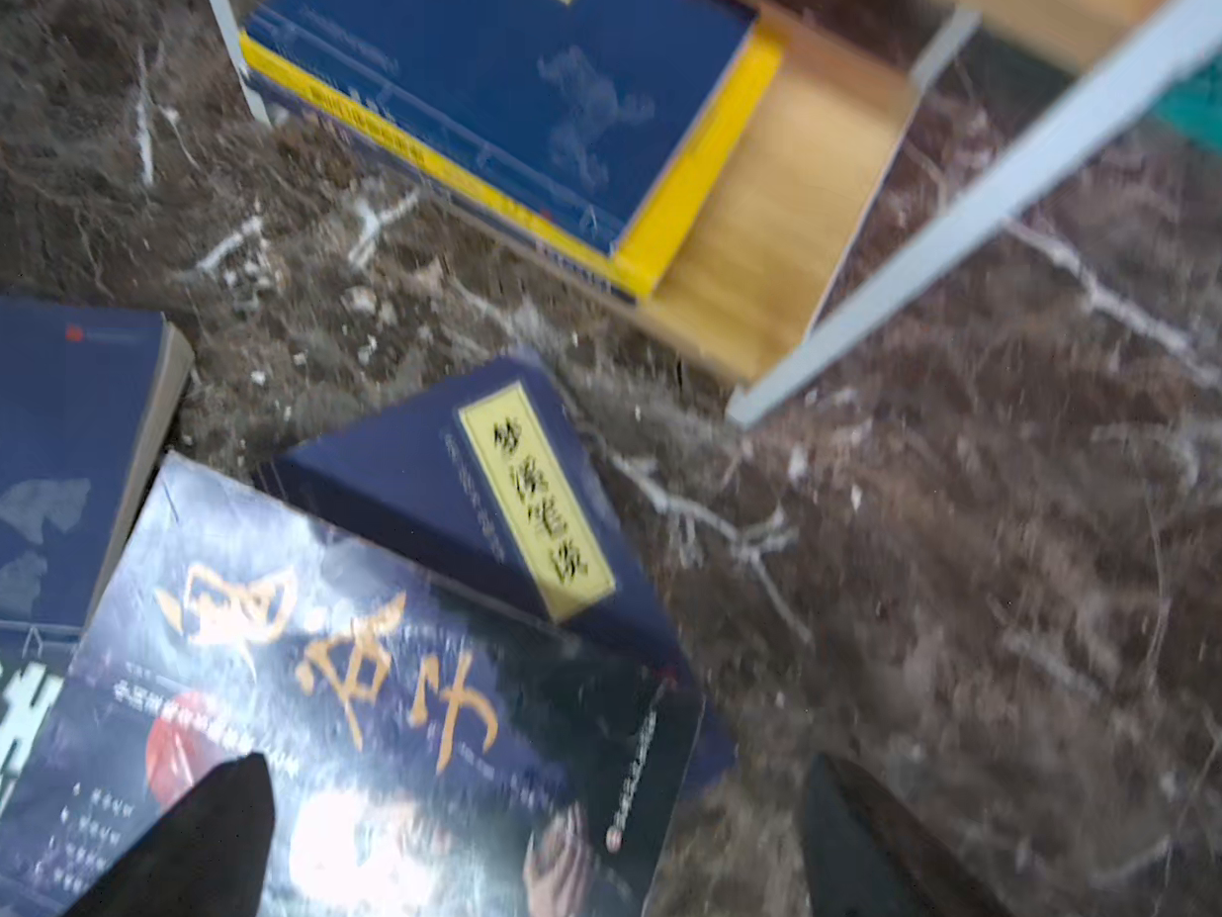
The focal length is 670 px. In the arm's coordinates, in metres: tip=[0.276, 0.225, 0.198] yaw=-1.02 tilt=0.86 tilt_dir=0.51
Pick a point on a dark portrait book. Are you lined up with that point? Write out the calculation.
Dark portrait book: at (477, 755)
Spot straight below the gripper: (499, 749)
Error right in the image ≈ -0.008 m
Error up in the image ≈ -0.002 m
Image right, in the arm's axes = (cos(yaw), sin(yaw)) = (cos(-1.02), sin(-1.02)) = (0.523, -0.852)
Image up, in the arm's axes = (-sin(yaw), cos(yaw)) = (0.852, 0.523)
Move = error right × image right + error up × image up = -0.008 × (0.523, -0.852) + (-0.002) × (0.852, 0.523) = (-0.006, 0.006) m
New position = tip + move = (0.276, 0.225) + (-0.006, 0.006) = (0.270, 0.231) m
Distance to move = √((-0.006)² + 0.006²) = 0.008 m
Lined up (within 0.02 m)? 0.008 < 0.02, so yes
